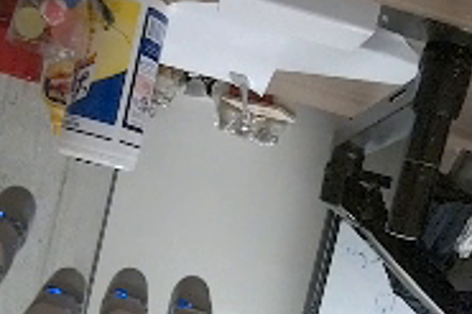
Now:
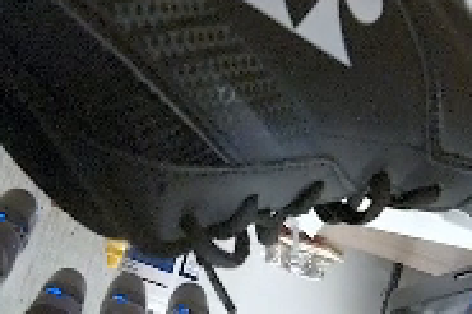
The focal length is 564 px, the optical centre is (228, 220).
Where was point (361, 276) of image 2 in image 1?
[314, 136]
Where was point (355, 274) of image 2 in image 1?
[309, 134]
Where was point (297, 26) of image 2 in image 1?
out of view
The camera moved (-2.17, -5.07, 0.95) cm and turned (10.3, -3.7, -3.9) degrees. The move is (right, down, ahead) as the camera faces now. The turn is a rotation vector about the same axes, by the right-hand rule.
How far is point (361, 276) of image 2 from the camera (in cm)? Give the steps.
In image 1: (314, 136)
Lens distortion: small, but non-square pixels can throw off triangulation
Depth by eye ≈ 210.5 cm
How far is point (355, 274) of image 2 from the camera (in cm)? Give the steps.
In image 1: (309, 134)
Lens distortion: small, but non-square pixels can throw off triangulation
Depth by eye ≈ 211.4 cm
